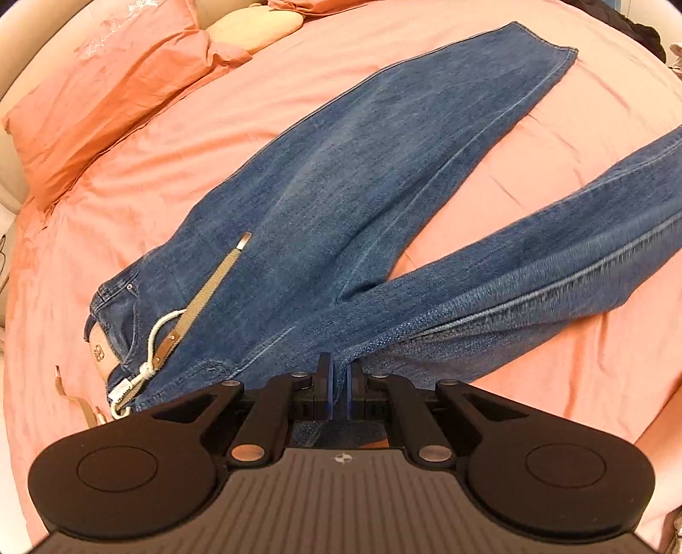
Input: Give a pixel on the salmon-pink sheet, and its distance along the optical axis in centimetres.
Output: <149, 179>, 46.0 centimeters
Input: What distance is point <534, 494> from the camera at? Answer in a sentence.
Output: Seen from the camera, point <534, 494> lies at a depth of 4.1 centimeters.
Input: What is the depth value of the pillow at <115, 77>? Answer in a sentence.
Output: From the viewpoint of this photo, the pillow at <115, 77> is 44.8 centimeters away.
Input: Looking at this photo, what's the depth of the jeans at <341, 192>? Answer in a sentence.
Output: From the viewpoint of this photo, the jeans at <341, 192> is 31.3 centimeters away.
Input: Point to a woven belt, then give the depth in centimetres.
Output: <205, 298>, 29.5 centimeters
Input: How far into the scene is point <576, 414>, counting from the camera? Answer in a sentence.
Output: The range from the camera to point <576, 414> is 19.5 centimeters.
